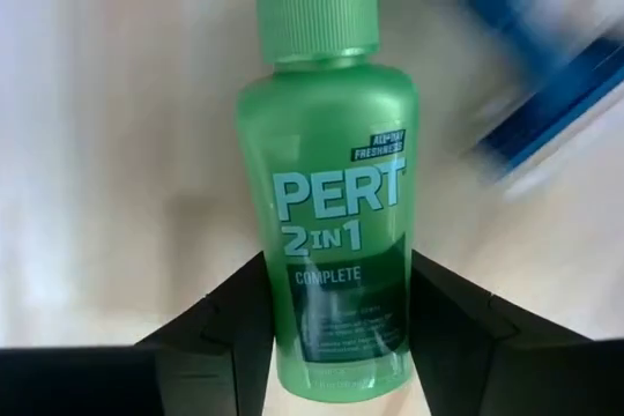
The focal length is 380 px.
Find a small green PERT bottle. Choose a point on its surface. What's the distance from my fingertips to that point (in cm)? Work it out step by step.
Where the fingertips would meet: at (345, 271), depth ≈ 10.9 cm
Small green PERT bottle: at (326, 116), depth ≈ 6.7 cm
Ahead = object depth − fingertip depth = 6.7 − 10.9 = -4.2 cm
Right of the fingertips ≈ -0.7 cm
Down from the fingertips ≈ -3.5 cm
Total distance = √(ahead² + right² + down²) = √((-4.2)² + (-0.7)² + (-3.5)²) = 5.5 cm
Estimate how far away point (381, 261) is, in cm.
7.9
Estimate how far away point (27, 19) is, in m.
0.087
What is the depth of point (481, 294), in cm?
7.5
